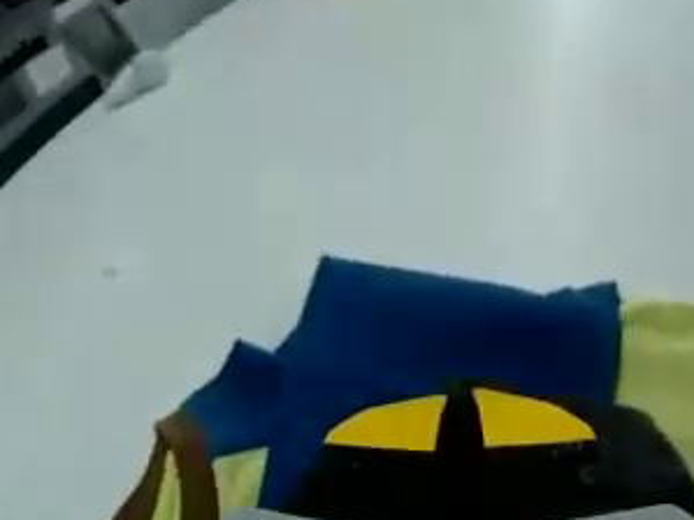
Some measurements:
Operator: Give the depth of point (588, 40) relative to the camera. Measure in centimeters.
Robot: About 35.8 centimeters from the camera.
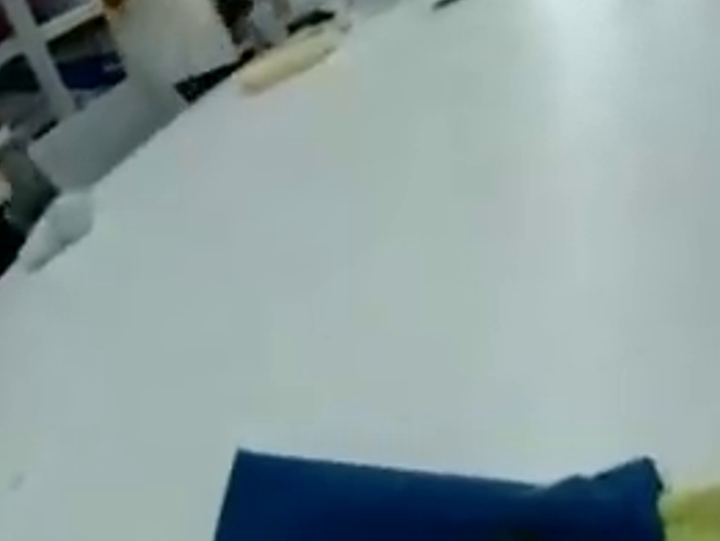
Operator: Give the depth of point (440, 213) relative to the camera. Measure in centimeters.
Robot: About 33.0 centimeters from the camera.
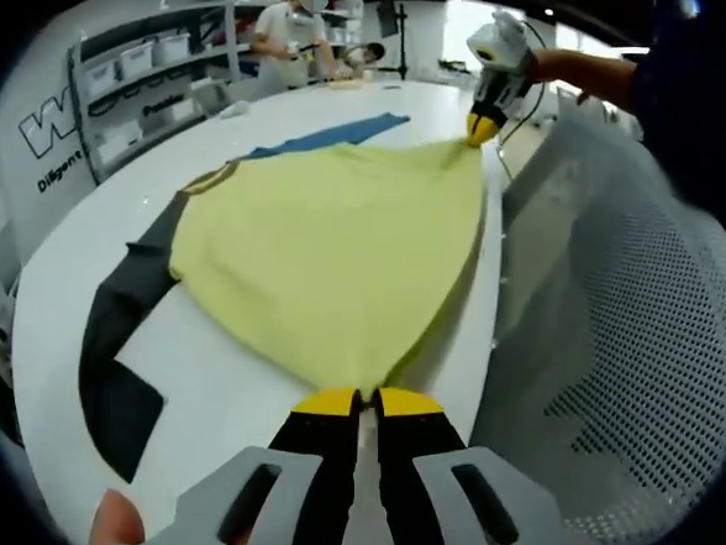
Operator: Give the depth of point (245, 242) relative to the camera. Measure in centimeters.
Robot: About 23.4 centimeters from the camera.
